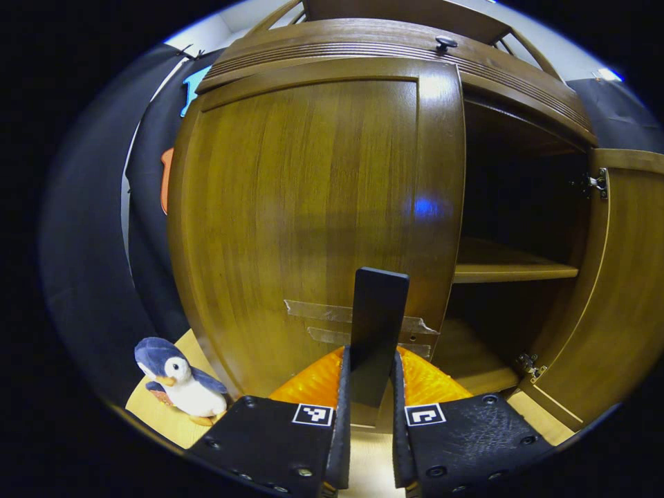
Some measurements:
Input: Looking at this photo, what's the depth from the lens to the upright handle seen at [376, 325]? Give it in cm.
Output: approx. 11.2 cm
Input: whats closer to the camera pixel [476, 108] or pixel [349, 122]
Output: pixel [349, 122]
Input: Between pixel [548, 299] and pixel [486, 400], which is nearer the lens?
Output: pixel [486, 400]
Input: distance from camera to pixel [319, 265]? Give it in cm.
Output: approx. 14.8 cm
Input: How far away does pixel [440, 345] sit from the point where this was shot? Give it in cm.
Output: approx. 38.1 cm
